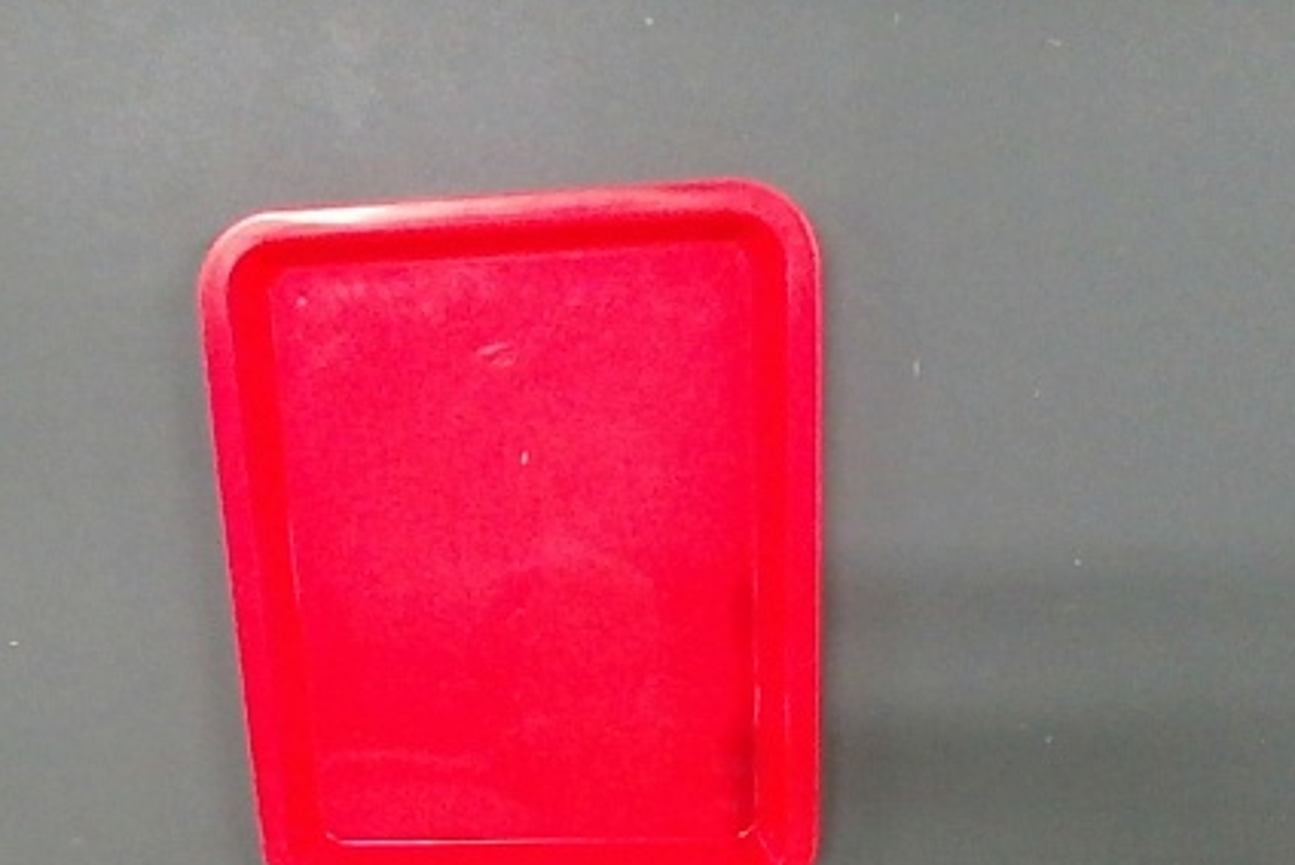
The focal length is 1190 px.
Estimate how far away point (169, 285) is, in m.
0.540
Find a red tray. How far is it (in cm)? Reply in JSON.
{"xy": [514, 423], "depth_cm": 54.2}
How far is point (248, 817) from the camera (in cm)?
60.1
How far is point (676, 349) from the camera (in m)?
0.527
